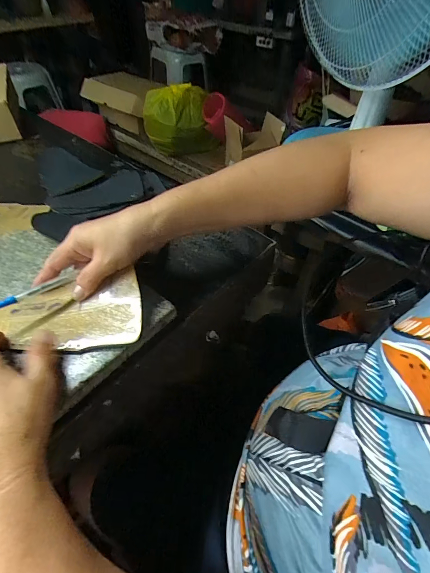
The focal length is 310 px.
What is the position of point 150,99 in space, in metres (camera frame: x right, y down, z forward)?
(-0.232, -0.668, 1.110)

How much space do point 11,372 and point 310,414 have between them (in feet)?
0.853

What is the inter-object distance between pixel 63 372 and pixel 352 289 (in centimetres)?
87.7

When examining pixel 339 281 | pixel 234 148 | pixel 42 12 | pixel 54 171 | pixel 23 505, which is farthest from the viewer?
pixel 42 12

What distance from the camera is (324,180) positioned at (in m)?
0.315

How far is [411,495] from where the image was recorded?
0.179 metres

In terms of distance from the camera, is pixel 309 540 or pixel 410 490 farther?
pixel 309 540

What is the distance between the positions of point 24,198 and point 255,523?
1.788ft

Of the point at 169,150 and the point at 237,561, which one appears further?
the point at 169,150

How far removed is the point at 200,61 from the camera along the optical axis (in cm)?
204.2

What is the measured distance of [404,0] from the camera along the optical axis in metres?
0.416

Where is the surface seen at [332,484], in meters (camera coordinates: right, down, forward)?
(0.083, 0.140, 0.219)

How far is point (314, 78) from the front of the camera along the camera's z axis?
5.663 feet

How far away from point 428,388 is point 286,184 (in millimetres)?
215

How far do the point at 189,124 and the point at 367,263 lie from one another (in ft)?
2.457

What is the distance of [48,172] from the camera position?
55.5 centimetres

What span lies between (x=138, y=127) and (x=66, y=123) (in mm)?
360

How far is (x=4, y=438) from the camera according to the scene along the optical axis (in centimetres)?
19.7

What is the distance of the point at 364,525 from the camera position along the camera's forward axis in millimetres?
186

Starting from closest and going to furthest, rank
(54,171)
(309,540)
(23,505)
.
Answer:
(23,505)
(309,540)
(54,171)

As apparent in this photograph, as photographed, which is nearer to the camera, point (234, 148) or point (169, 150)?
point (234, 148)

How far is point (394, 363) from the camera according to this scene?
0.777 feet

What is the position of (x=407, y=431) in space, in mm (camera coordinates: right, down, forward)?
(131, 99, 211)
